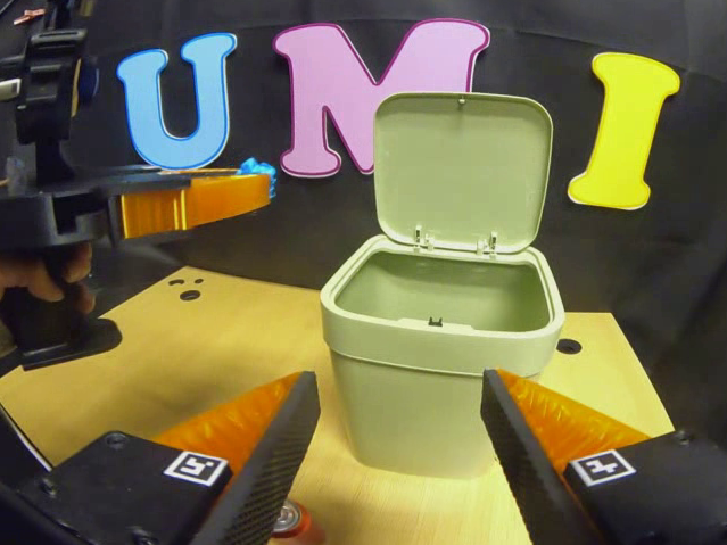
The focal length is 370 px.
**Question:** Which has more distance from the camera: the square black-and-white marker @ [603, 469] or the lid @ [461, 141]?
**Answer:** The lid is deeper.

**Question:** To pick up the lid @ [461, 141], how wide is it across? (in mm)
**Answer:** Around 183 millimeters, I'd say.

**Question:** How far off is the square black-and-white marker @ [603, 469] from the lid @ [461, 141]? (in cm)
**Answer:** Estimated: 34.0 centimeters.

